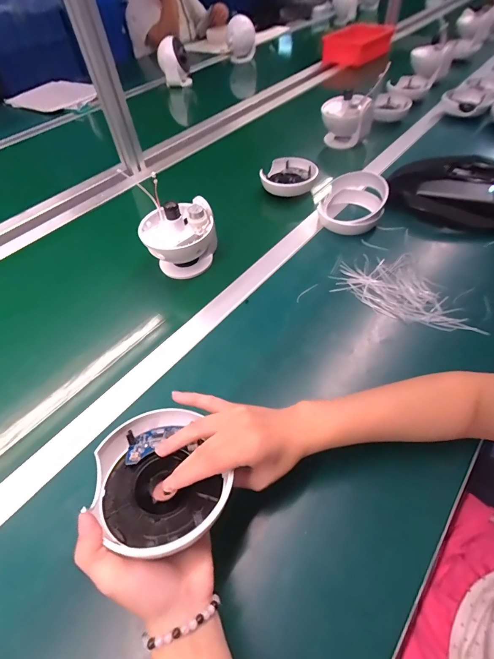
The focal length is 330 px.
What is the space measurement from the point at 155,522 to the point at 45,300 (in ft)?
3.324

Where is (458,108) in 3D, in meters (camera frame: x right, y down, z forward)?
(0.542, -0.565, 0.843)

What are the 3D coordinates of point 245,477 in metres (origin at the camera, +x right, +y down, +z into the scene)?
(-0.001, 0.127, 0.284)

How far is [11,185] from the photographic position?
1.175 metres

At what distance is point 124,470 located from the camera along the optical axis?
289 millimetres

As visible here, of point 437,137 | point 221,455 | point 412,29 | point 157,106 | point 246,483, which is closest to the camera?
point 221,455

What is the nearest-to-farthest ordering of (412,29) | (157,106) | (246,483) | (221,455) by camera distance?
(221,455) < (246,483) < (412,29) < (157,106)

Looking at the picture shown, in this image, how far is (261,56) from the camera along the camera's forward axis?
1.902m

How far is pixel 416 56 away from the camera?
1007 millimetres

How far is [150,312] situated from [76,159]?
0.604 meters

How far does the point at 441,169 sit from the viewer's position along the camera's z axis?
667 mm

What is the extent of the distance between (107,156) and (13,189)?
1.203 ft

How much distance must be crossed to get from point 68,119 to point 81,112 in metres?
0.047

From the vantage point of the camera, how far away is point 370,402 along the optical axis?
328 millimetres

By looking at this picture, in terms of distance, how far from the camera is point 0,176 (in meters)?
1.143

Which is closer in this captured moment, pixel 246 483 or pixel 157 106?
pixel 246 483

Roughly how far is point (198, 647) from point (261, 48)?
2.376 m

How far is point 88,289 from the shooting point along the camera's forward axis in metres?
1.073

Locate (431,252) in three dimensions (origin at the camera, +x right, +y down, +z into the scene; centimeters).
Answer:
(31.8, -13.3, 56.8)

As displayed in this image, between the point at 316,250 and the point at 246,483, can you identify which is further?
the point at 316,250

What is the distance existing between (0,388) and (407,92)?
57.94 inches

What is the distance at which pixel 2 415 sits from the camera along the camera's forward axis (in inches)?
40.86

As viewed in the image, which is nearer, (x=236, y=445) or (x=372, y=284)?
(x=236, y=445)
